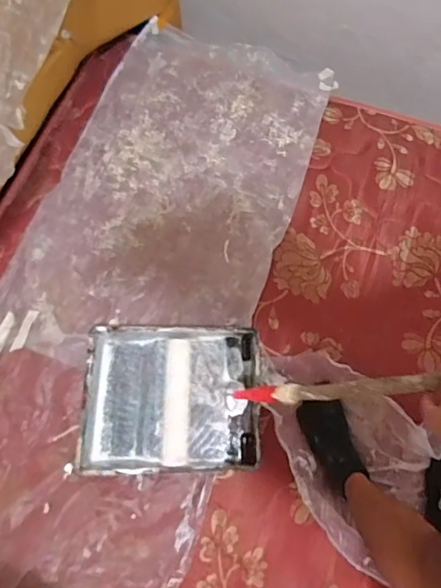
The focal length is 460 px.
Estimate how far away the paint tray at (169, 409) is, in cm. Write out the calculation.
Endpoints: (83, 408), (259, 408)
Actual size ~ 36.8 cm
Size in the image = 259 - 83 = 176 px
Depth = focal length * actual size / size in the image = 460 * 36.8 / 176 = 96.2 cm
